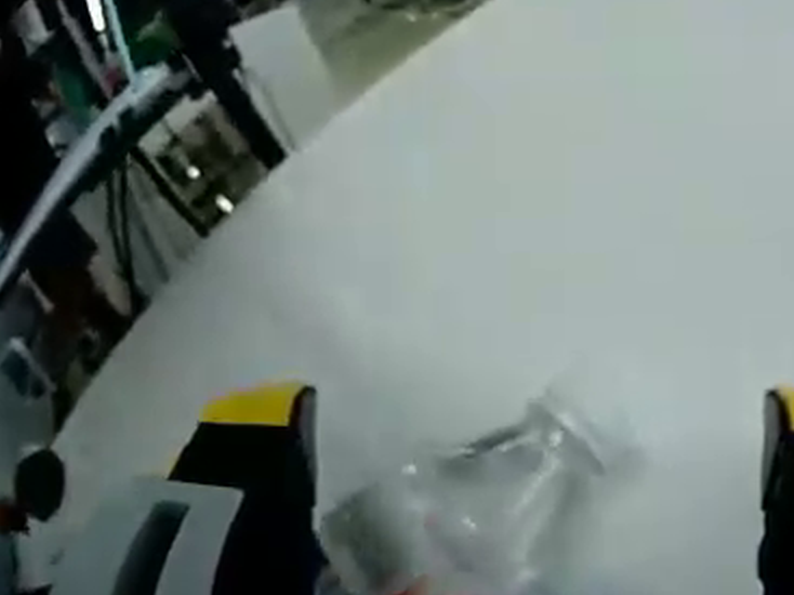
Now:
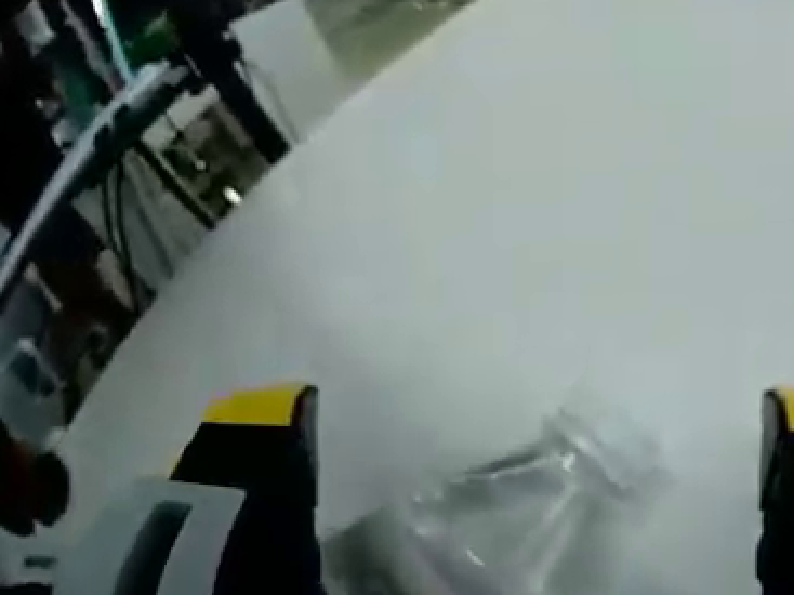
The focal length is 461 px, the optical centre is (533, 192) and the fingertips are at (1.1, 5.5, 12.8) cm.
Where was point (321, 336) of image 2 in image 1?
[317, 339]
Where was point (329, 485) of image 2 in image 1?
[328, 484]
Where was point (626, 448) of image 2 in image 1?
[610, 426]
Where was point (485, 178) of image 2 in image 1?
[476, 184]
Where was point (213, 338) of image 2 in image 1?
[209, 339]
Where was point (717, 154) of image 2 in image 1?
[698, 163]
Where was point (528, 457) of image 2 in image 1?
[515, 433]
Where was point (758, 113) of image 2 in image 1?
[739, 124]
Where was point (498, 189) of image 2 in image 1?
[488, 194]
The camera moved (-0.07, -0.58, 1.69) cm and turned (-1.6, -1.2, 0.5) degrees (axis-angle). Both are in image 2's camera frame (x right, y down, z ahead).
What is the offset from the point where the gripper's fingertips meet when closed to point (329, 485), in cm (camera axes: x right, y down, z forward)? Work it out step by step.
Same point in image 1: (328, 484)
Lens distortion: too large to triangulate
Depth by eye ≈ 15.8 cm
Right of the camera ≈ -9.0 cm
Down from the camera ≈ 12.9 cm
Offset = (right, down, depth) - fingertips = (-9.0, 12.9, 15.8) - (1.1, 5.5, 12.8) = (-10.1, 7.4, 3.0) cm
Would closing now pinch that exact spot? no
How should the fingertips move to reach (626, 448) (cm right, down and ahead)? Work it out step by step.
Same point in image 1: (610, 426)
Lens distortion: too large to triangulate
Depth by eye ≈ 14.1 cm
Right of the camera ≈ 3.3 cm
Down from the camera ≈ 9.0 cm
Offset = (right, down, depth) - fingertips = (3.3, 9.0, 14.1) - (1.1, 5.5, 12.8) = (2.2, 3.5, 1.3) cm
Would closing now pinch that exact spot? no
